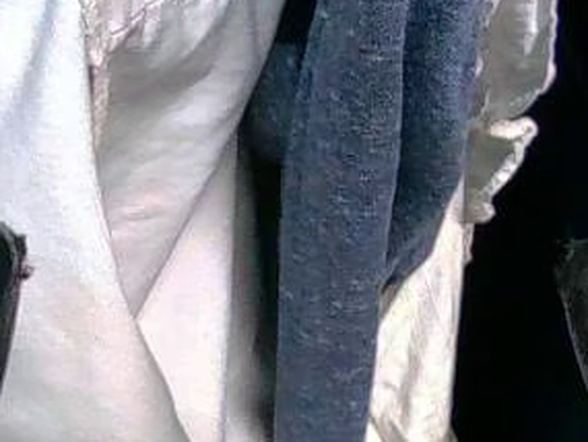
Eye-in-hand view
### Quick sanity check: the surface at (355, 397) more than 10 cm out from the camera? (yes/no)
yes

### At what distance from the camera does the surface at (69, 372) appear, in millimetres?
129 mm

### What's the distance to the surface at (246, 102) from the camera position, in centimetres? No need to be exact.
19 cm

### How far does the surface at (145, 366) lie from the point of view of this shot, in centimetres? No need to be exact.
13 cm

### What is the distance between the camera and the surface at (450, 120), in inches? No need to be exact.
7 in

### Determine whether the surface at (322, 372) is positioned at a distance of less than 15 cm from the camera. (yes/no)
no

